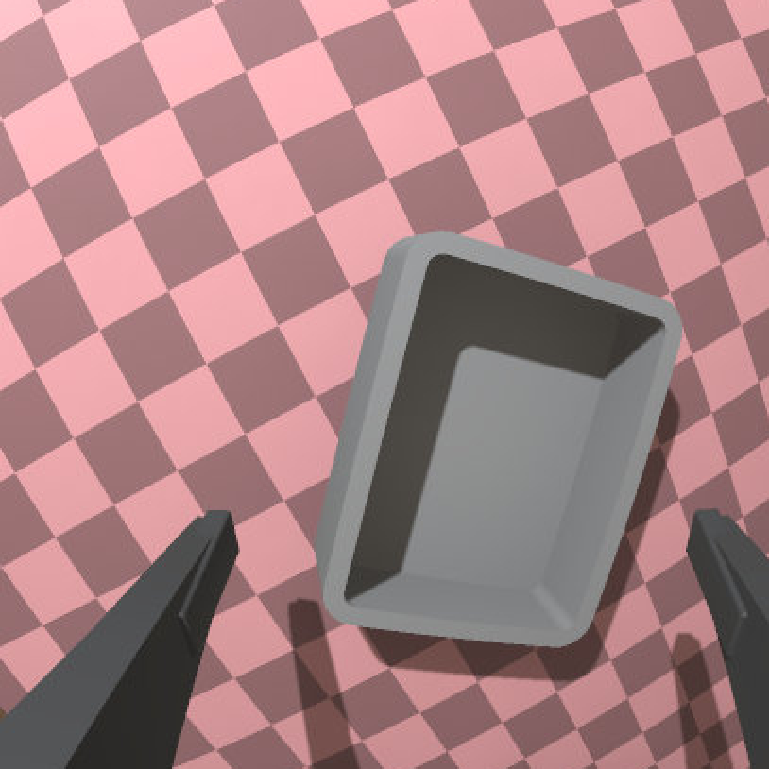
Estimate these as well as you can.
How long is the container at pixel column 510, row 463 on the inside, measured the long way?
8.7 centimeters
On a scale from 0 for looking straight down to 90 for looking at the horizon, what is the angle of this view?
13 deg
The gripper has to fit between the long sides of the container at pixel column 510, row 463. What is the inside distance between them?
6.4 centimeters
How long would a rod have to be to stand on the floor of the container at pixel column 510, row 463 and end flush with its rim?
2.6 centimeters
